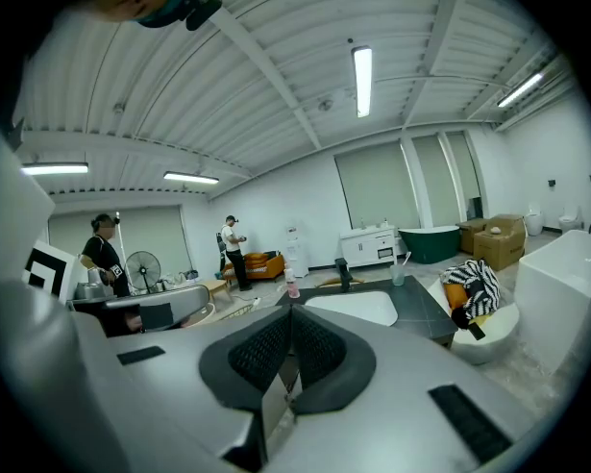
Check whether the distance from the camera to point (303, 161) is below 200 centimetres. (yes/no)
No
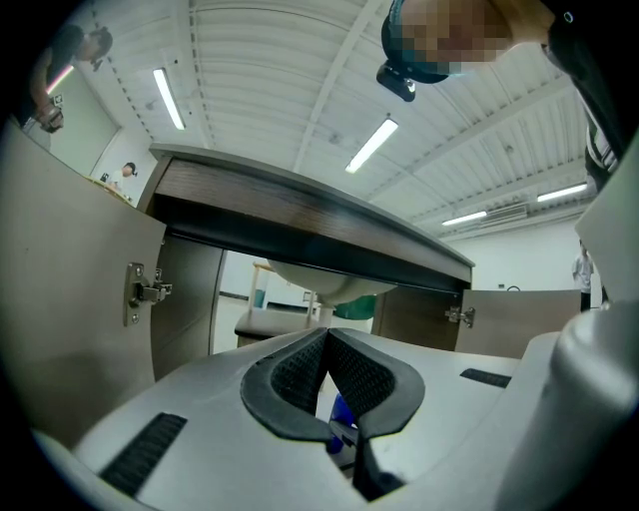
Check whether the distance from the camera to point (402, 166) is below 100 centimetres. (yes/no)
No
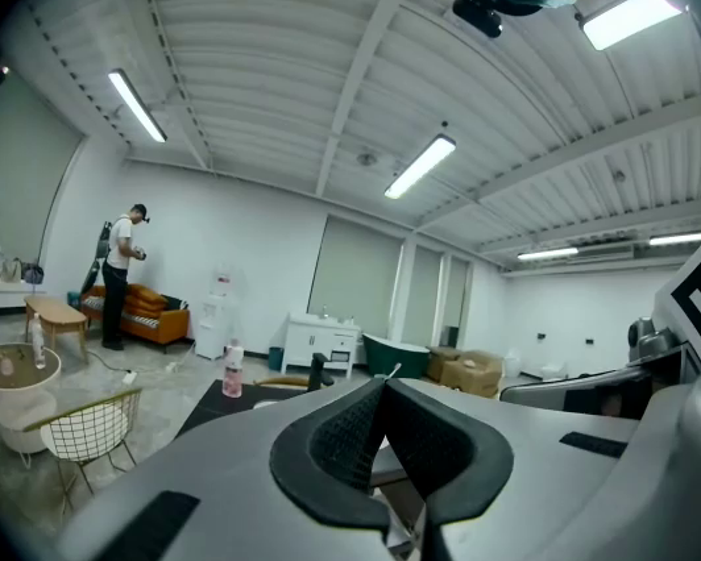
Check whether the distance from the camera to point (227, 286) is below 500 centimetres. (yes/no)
Yes
